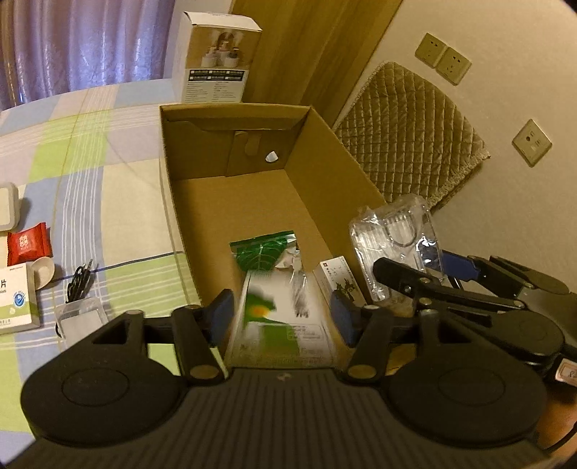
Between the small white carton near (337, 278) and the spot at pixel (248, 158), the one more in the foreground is the small white carton near (337, 278).
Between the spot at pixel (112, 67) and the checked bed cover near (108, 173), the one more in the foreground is the checked bed cover near (108, 173).
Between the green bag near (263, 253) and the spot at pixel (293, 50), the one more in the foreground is the green bag near (263, 253).
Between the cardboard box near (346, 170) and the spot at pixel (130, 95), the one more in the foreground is the cardboard box near (346, 170).
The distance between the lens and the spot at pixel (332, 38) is 61.8 cm.
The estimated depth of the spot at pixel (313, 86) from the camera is 76.1 cm.
